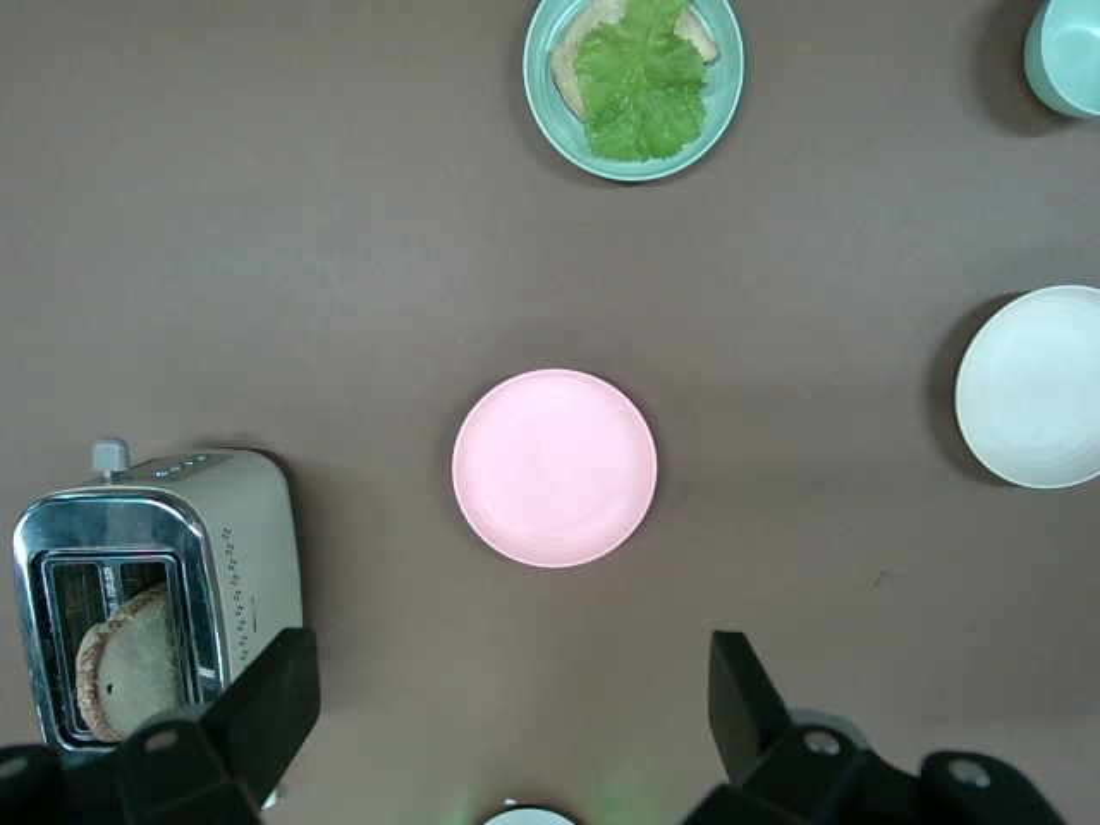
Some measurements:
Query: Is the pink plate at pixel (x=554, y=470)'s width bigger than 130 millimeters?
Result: yes
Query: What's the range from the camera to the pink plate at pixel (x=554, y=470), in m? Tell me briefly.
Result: The pink plate at pixel (x=554, y=470) lies at roughly 0.671 meters from the camera.
